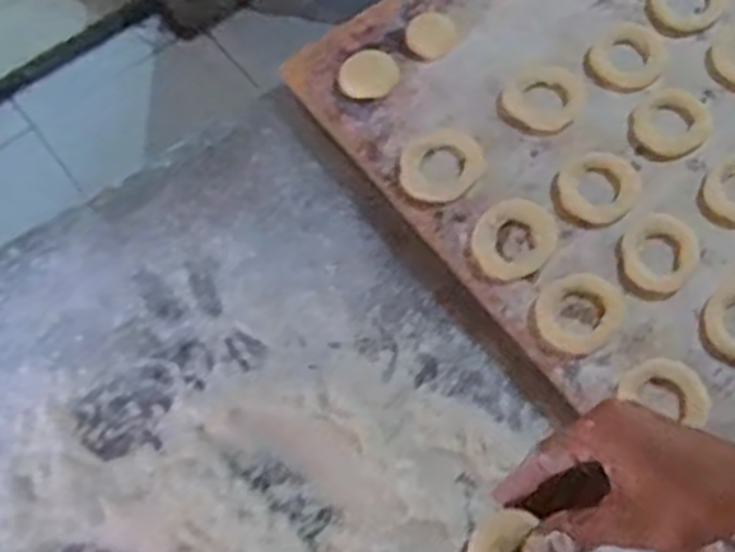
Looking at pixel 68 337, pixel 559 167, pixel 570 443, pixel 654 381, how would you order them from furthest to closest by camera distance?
pixel 68 337 > pixel 559 167 > pixel 654 381 > pixel 570 443

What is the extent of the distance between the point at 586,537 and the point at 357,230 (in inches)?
12.80

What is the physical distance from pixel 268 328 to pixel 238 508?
12.7 cm

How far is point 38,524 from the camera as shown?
628 mm

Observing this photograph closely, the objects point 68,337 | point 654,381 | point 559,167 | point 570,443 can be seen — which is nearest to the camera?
point 570,443

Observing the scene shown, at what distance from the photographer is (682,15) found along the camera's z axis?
63.5cm

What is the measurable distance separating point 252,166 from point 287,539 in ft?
0.955

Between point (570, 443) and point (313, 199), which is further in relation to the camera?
point (313, 199)

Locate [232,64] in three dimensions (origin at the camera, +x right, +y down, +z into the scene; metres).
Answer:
(-0.264, -0.454, 1.909)

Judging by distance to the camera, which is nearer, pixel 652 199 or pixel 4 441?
pixel 652 199

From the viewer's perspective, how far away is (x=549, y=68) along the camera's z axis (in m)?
0.646

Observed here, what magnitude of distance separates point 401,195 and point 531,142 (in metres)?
0.107

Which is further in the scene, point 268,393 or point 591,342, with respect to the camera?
point 268,393

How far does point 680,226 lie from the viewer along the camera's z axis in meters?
0.560

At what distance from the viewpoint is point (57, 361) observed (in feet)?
2.214

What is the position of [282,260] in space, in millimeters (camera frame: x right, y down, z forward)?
(-56, -12, 670)

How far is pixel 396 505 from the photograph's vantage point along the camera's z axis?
56.0cm

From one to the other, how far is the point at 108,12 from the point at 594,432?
1937mm

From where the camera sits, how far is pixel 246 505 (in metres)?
0.593

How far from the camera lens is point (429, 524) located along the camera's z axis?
553mm

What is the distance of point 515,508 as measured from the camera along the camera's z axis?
0.449 m

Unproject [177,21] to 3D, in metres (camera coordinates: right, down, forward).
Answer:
(-0.401, -0.583, 2.068)

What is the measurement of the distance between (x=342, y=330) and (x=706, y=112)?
0.320 meters
